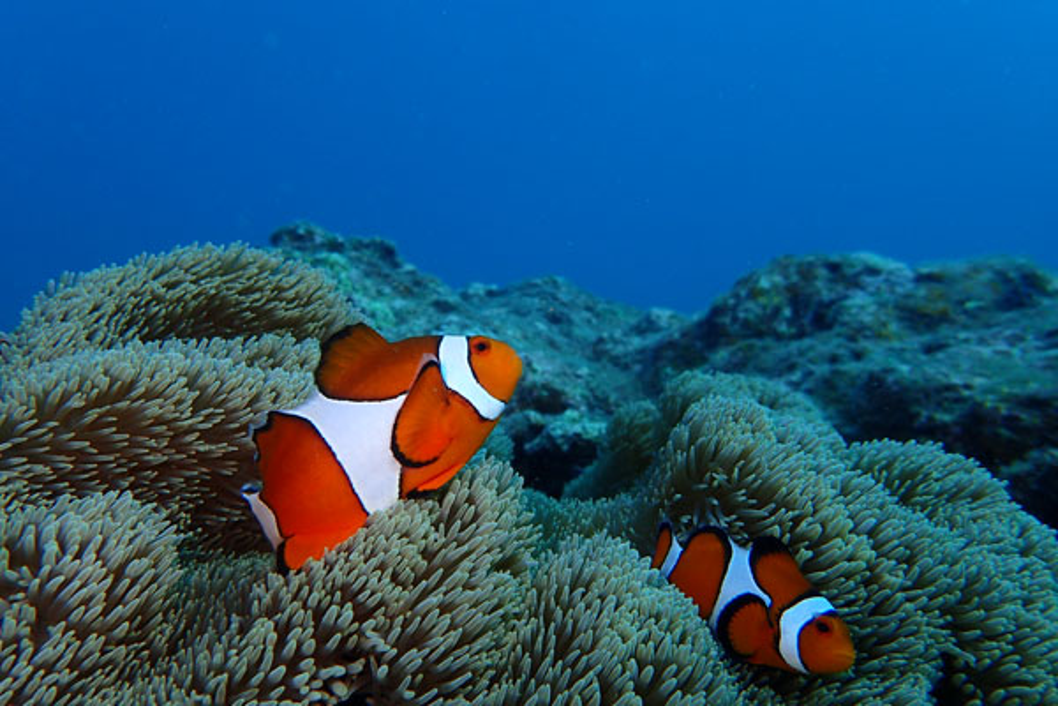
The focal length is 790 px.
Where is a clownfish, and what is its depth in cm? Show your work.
Location: (372, 433)
Opposite edges: (260, 518), (499, 341)
Size in pixels = √((499 − 260)² + (518 − 341)²) = 297 px
True size ≈ 7.3 cm
Depth = focal length × true size ÷ size in pixels = 790 × 7.3 ÷ 297 = 19.4 cm
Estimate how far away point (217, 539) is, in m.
0.250
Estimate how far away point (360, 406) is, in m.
0.194
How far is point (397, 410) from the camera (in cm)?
19.2
